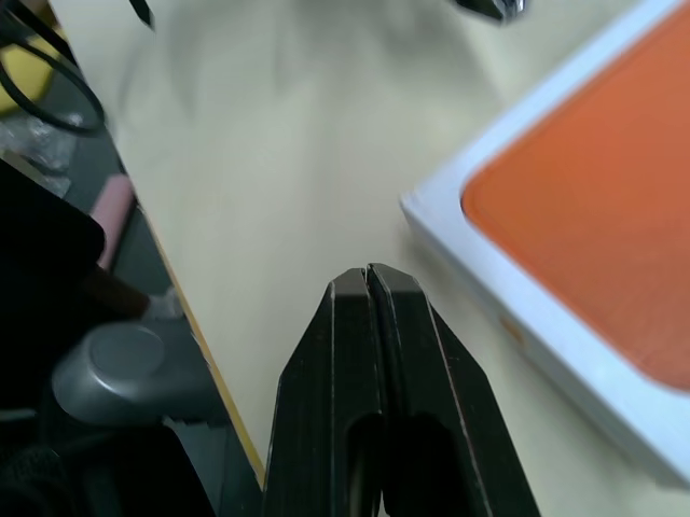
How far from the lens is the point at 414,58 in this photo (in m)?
0.20

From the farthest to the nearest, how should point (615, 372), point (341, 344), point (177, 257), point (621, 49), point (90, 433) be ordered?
point (90, 433)
point (177, 257)
point (621, 49)
point (615, 372)
point (341, 344)

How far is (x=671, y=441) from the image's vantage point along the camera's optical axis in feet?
0.28

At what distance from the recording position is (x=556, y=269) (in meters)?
0.10

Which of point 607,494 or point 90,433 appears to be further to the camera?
point 90,433

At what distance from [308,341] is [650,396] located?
7.5 cm

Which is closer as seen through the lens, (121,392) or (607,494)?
(607,494)

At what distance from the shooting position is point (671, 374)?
0.09m

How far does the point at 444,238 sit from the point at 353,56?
0.458ft

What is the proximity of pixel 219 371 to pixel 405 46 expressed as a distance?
0.17 meters

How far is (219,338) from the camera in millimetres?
175

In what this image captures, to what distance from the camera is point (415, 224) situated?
0.401ft

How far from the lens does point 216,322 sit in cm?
17.9

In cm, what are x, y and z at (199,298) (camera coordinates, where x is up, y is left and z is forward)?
(-1.8, 6.2, 18.8)

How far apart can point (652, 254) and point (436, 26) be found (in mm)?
150

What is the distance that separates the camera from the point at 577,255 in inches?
4.10

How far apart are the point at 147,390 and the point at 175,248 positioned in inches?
7.52

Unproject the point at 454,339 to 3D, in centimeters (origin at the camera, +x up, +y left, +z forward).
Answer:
(-1.3, -1.9, 6.8)

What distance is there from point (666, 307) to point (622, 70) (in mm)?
73

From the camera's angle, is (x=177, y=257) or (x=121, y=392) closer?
(x=177, y=257)

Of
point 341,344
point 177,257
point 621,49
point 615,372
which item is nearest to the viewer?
point 341,344

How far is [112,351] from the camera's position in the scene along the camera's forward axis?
344 millimetres

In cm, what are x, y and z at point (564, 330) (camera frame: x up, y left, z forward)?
(-1.7, -5.2, 9.7)
